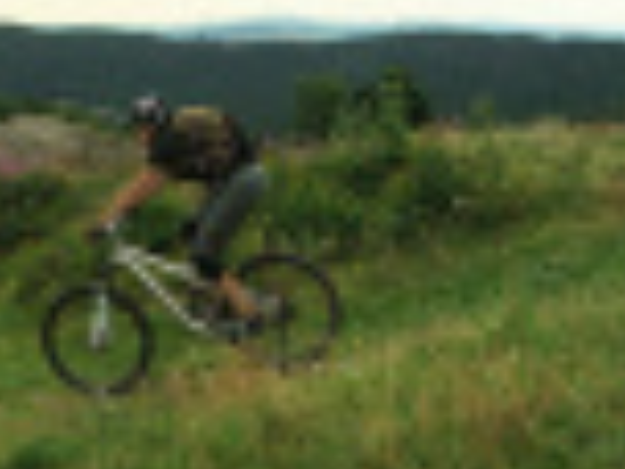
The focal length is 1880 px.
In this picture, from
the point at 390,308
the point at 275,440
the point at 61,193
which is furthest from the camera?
the point at 61,193

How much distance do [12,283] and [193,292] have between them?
549cm

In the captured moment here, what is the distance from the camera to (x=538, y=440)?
10.5m

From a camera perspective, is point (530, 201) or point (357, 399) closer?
point (357, 399)

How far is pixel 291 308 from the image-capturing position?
14388mm

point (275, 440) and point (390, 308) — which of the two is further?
point (390, 308)

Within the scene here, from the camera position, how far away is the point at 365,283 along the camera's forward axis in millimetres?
18121

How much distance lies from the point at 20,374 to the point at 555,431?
5368mm

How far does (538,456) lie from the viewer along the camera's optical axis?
34.0ft

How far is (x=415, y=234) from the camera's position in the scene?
19017 mm

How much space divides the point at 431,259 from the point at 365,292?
90 centimetres

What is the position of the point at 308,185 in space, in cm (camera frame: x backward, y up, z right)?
(-1952, 49, -19)

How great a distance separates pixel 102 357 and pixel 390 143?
6.69 m

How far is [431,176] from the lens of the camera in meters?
19.3

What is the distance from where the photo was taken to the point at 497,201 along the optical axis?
19.4 metres

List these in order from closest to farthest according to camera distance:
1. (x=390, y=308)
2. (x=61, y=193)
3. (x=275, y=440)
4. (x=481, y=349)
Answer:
(x=275, y=440) → (x=481, y=349) → (x=390, y=308) → (x=61, y=193)

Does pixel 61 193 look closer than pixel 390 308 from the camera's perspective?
No

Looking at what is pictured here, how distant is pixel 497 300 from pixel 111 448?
20.5 feet

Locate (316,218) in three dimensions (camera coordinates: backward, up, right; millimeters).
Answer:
(-19057, 161, -113)

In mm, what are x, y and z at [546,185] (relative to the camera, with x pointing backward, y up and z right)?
(-19964, 483, 1951)

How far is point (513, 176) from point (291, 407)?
8980 mm

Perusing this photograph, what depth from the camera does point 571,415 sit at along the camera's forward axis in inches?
432

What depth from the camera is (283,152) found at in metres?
21.6
